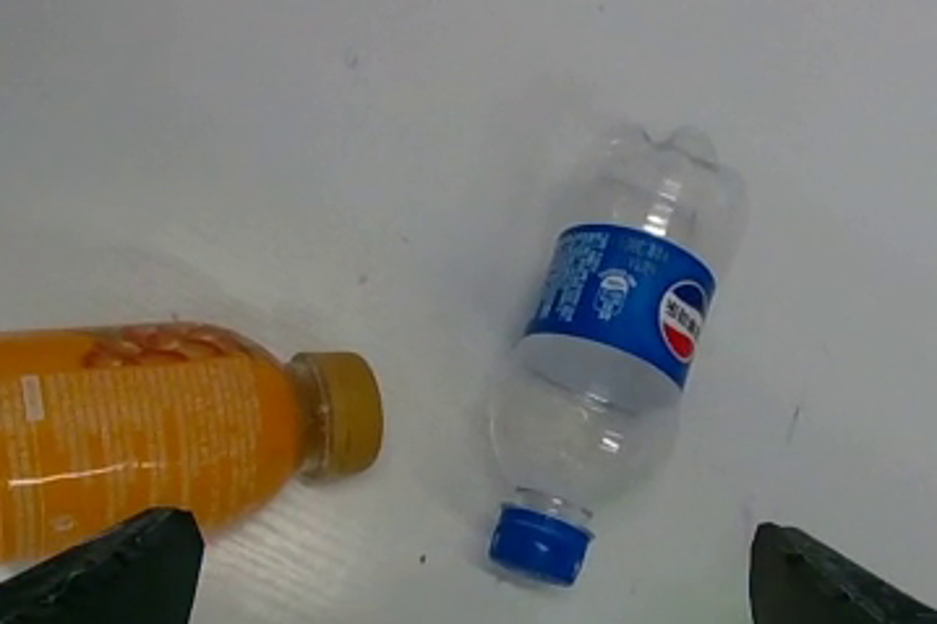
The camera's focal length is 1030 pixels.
> Looking from the camera, on which side of the Pepsi-labelled bottle located at [593, 382] would you fail to find the orange bottle located at [87, 426], right or left?
right
> A crop window is centered on the orange bottle located at [87, 426]. To re-center it on the Pepsi-labelled bottle located at [593, 382], which way should it slide, left or right?
right
